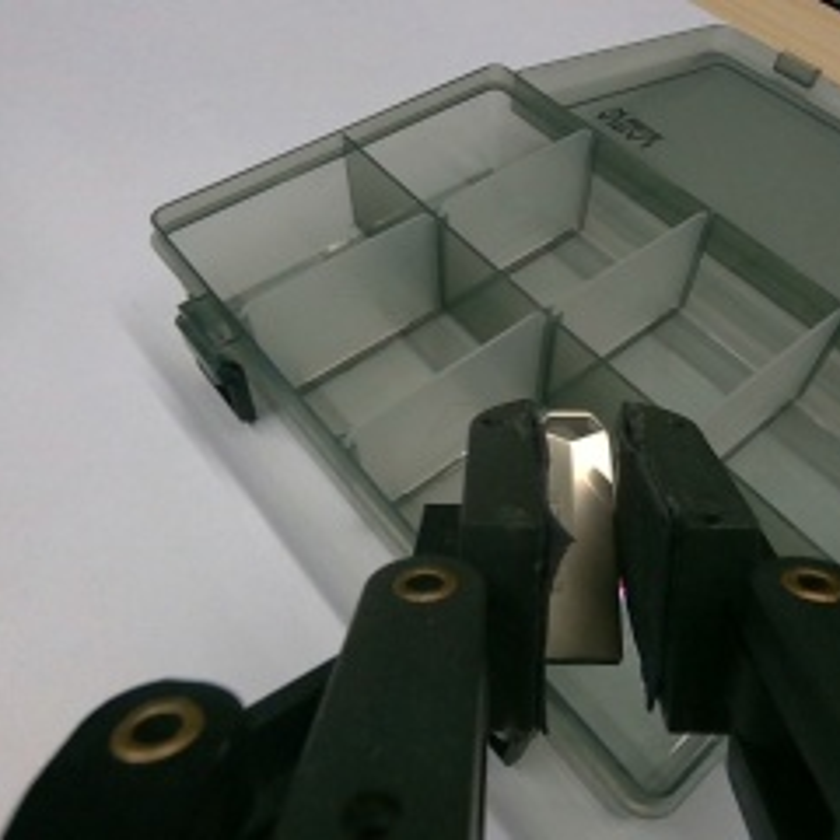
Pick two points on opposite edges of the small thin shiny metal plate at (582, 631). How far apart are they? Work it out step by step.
Physical size ~ 3.1 cm
Edges: (584, 414), (584, 659)
Apparent size = 659 - 414 = 245 px
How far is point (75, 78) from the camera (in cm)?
31.3
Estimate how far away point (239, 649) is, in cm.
18.6
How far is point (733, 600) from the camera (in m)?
0.073
